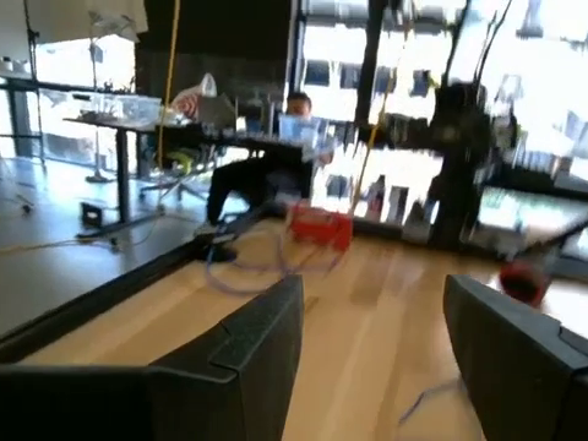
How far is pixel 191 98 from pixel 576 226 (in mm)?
2845

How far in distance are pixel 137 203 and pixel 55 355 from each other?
11.541 feet

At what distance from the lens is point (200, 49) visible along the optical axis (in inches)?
157.16

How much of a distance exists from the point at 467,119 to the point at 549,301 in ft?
0.996

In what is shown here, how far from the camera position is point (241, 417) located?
6.0 centimetres

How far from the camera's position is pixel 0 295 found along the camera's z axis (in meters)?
2.158

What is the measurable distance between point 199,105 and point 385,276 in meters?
2.483

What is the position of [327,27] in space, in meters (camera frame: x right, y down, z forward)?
(0.296, -1.667, 3.412)

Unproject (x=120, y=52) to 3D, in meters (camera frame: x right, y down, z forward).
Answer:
(-1.889, -1.848, 4.512)

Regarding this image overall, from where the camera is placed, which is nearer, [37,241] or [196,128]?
[196,128]

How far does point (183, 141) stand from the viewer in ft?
8.221

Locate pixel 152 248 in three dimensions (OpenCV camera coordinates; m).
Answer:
(-1.030, 0.203, 3.000)

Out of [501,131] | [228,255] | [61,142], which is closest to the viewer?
[501,131]

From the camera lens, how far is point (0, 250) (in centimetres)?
268.3

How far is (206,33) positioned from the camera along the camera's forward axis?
3939 millimetres

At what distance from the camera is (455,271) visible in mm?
658

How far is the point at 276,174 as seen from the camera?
9.758 feet

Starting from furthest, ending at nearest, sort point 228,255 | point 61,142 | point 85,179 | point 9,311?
point 61,142 → point 85,179 → point 9,311 → point 228,255

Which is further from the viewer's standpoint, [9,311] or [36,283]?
[36,283]

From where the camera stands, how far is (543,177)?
3.347ft

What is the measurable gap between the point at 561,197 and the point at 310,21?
3079 mm

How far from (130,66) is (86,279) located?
2991 millimetres
